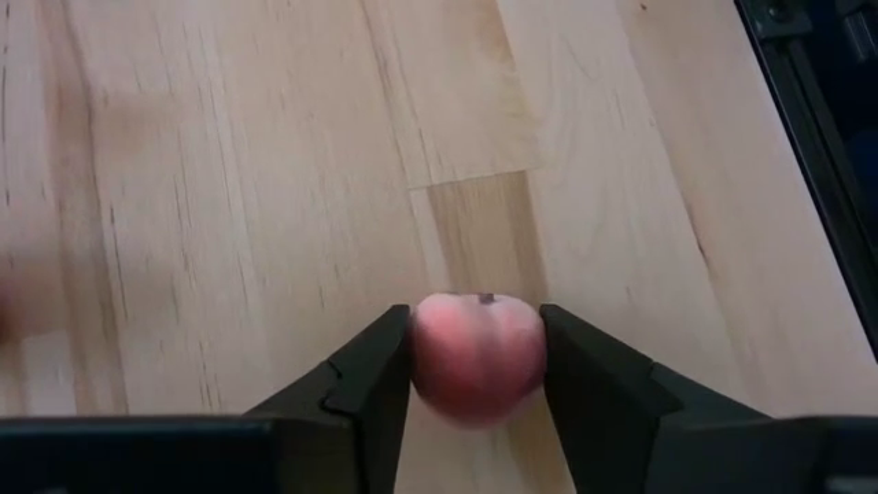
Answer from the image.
Would the round pink toy fruit go between two walls 0.07 m apart? Answer yes or no.
yes
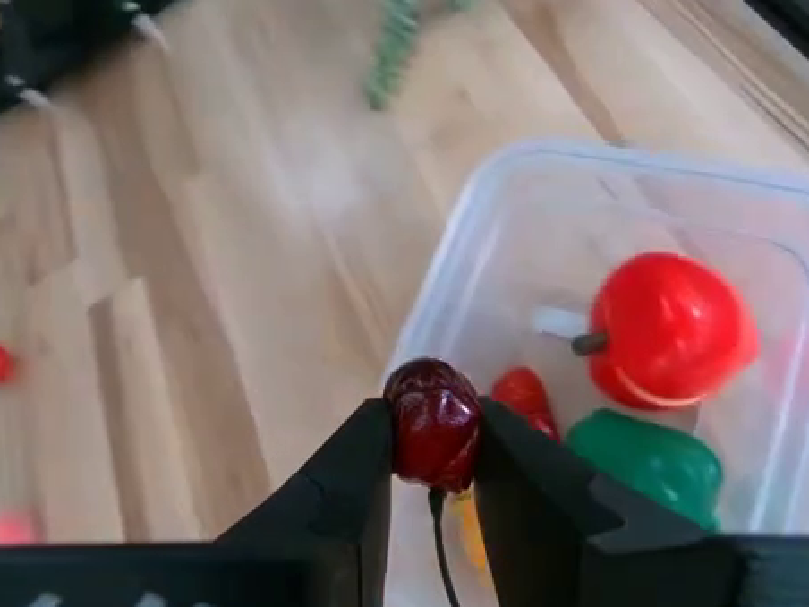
Would the small dark red fruit near <428, 393> go between two walls 0.03 m apart? Answer yes or no.
yes
